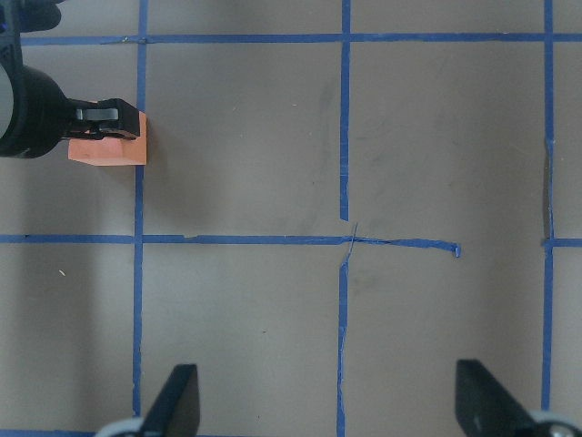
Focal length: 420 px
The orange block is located 365 mm from the end effector's fingertips.
